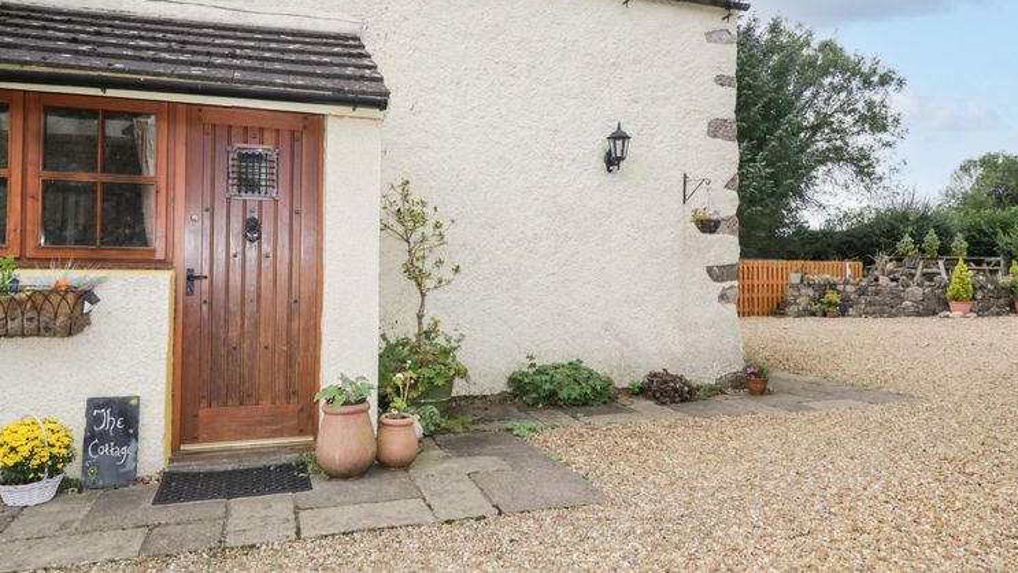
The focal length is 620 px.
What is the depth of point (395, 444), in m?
4.148
